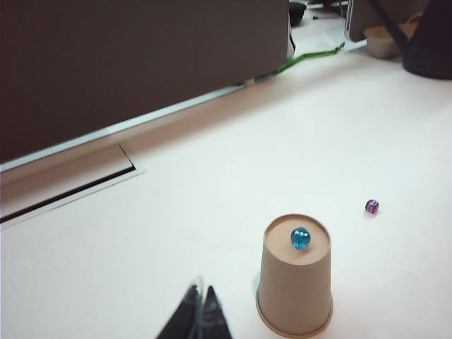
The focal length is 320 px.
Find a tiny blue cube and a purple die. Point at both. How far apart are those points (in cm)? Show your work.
Tiny blue cube: at (300, 236), depth ≈ 24.9 cm
Purple die: at (372, 205), depth ≈ 38.5 cm
Difference across the image ≈ 11.5 cm
Depth difference = 38.5 - 24.9 = 13.6 cm
Distance = √(difference across the image² + depth difference²) = √(11.5² + 13.6²) = 17.8 cm
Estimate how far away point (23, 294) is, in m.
0.34
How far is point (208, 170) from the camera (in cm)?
48.6
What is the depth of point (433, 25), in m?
0.64
